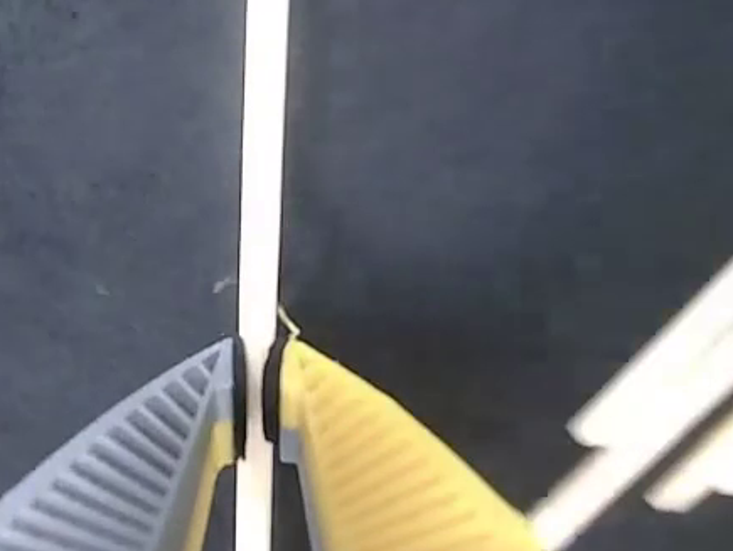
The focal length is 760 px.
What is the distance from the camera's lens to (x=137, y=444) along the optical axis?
102 mm

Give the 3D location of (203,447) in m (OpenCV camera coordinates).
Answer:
(-0.023, 0.025, 0.109)

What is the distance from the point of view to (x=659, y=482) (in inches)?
5.39

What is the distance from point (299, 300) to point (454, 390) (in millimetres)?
30

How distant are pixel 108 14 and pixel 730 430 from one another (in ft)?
0.391

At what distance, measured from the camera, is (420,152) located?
115 mm

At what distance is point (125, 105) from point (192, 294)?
0.106ft

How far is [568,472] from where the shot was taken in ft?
0.447

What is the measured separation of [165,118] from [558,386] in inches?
3.02

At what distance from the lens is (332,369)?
0.124 m

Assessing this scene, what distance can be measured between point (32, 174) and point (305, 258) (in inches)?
1.79

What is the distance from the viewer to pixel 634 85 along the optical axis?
0.114 meters

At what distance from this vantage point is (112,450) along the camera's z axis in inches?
3.95

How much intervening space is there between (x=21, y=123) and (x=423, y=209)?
6.4 centimetres

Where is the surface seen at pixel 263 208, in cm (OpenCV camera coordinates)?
(-1.6, -1.1, 12.1)

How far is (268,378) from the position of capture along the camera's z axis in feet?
0.412

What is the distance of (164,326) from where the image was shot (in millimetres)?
126

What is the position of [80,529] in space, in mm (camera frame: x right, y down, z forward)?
(-33, 29, 87)
